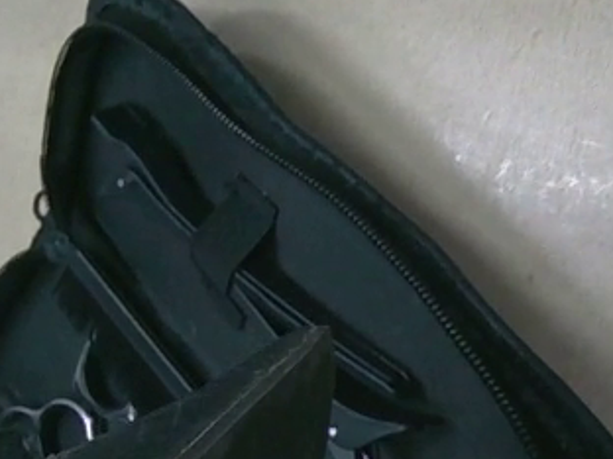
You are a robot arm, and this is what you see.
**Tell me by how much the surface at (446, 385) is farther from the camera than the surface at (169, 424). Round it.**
Roughly 3 inches.

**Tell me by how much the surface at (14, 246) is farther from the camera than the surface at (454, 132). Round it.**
Roughly 4 inches.

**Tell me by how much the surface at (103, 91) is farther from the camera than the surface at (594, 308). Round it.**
Roughly 3 inches.

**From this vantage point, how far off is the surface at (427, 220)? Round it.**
Roughly 9 inches.

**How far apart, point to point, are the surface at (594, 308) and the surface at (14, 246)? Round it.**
Roughly 8 inches.

